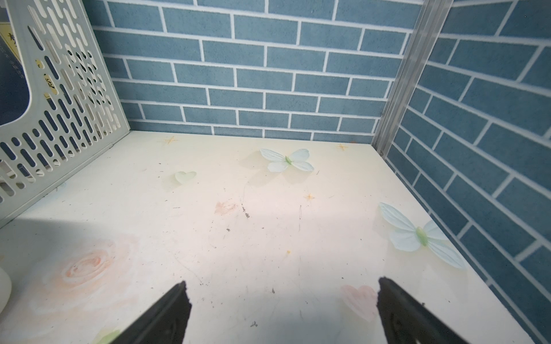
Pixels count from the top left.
[INFO] range to the point at (144, 284) (centimeters): 18.8
[INFO] the point at (58, 160) depth (centimeters): 28.6
[INFO] measured distance the point at (389, 43) to the point at (286, 71) (centimeters): 20.4
